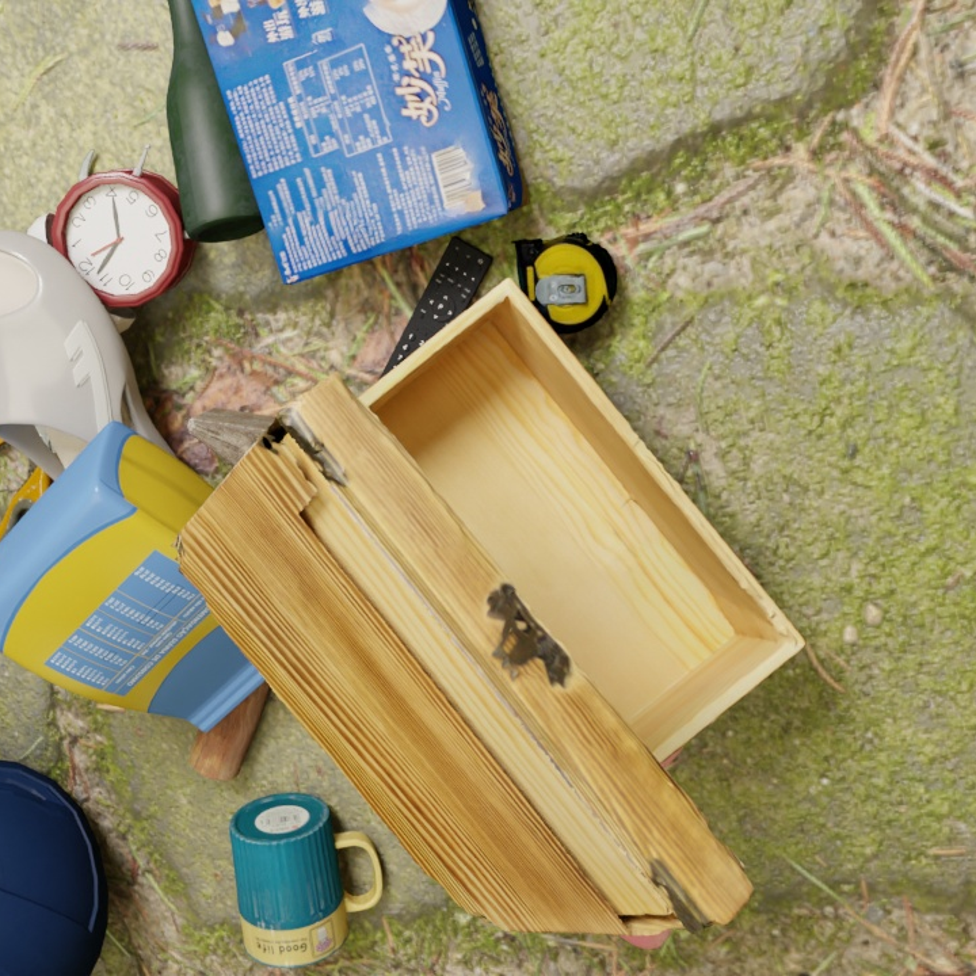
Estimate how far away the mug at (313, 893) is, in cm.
96.3
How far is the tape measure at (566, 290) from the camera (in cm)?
77.0
